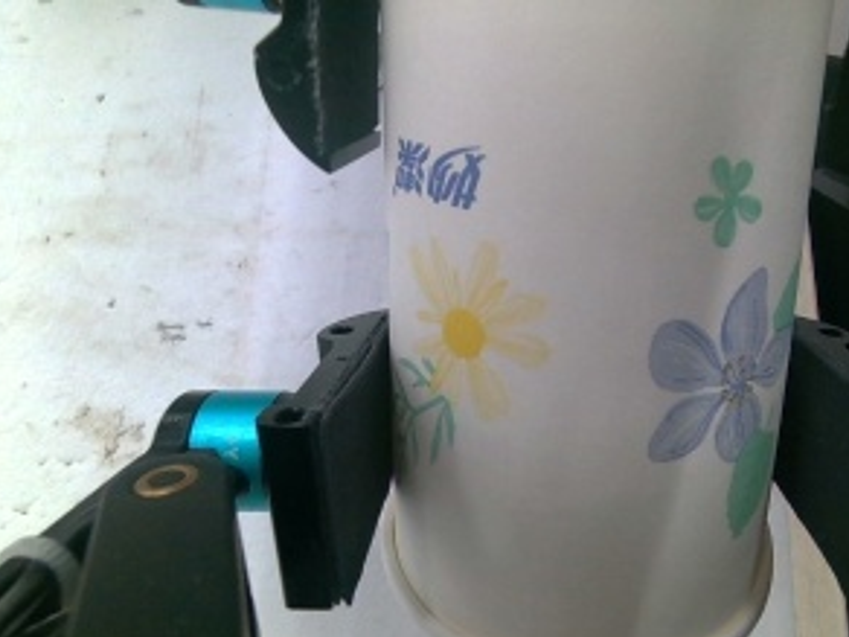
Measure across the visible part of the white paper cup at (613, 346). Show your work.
Physical span ≈ 4.5 cm
Edges: (391, 346), (789, 346)
Span in pixels = 789 - 391 = 398 px
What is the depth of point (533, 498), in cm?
6.7
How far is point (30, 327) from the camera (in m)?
0.178
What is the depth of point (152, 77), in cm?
19.5
